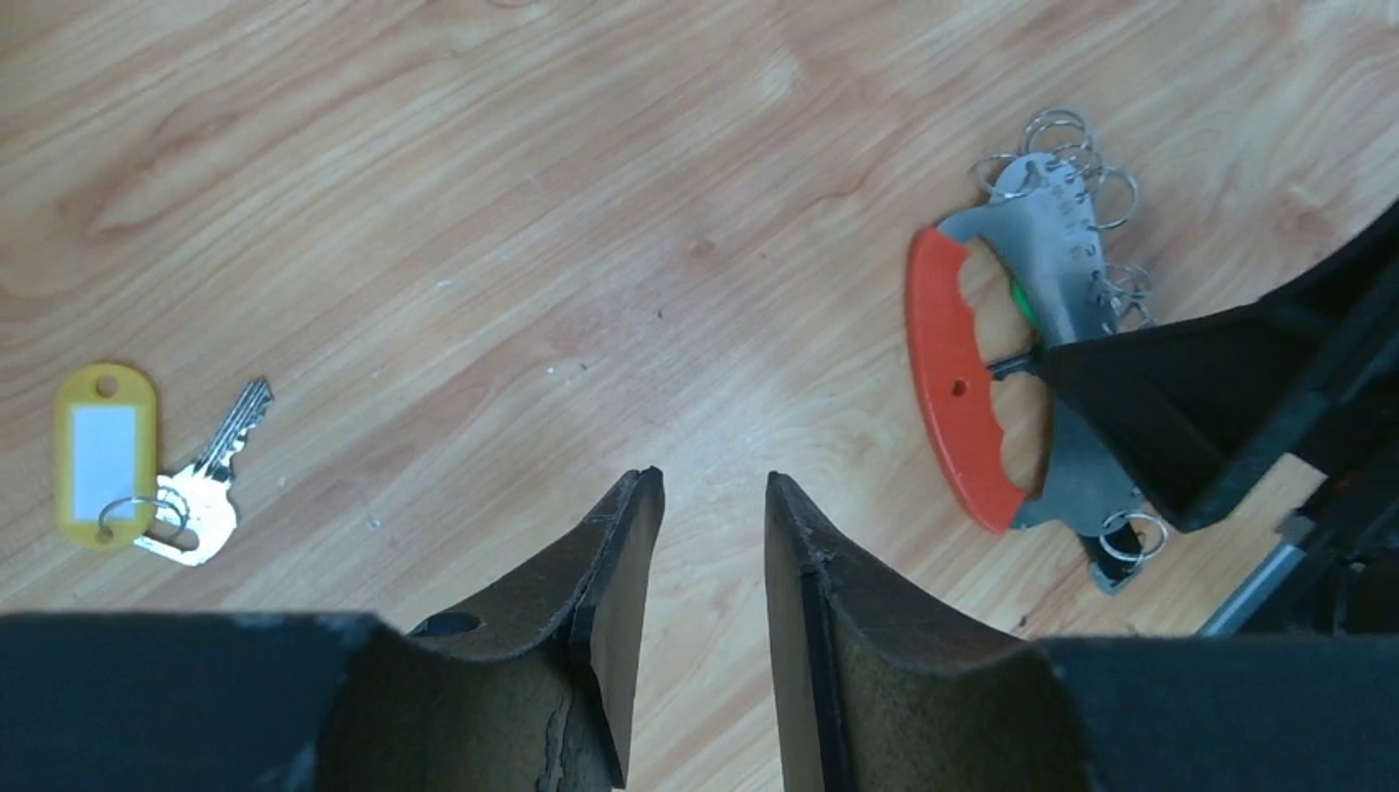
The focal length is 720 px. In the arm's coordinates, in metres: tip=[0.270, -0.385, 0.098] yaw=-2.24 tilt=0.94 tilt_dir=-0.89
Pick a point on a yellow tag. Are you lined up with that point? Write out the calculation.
Yellow tag: at (104, 408)
Where the gripper would land, going straight down: (628, 459)
Offset right in the picture: about -0.141 m
Offset up in the picture: about 0.014 m
Picture right, in the arm's axes = (cos(yaw), sin(yaw)) = (cos(-2.24), sin(-2.24)) = (-0.620, -0.784)
Picture up, in the arm's axes = (-sin(yaw), cos(yaw)) = (0.784, -0.620)
Move = offset right * picture right + offset up * picture up = -0.141 * (-0.620, -0.784) + 0.014 * (0.784, -0.620) = (0.098, 0.102) m
New position = tip + move = (0.270, -0.385) + (0.098, 0.102) = (0.368, -0.283) m
Distance to move = sqrt(0.098^2 + 0.102^2) = 0.141 m
Lined up (within 0.02 m)? 0.141 >= 0.02, so no
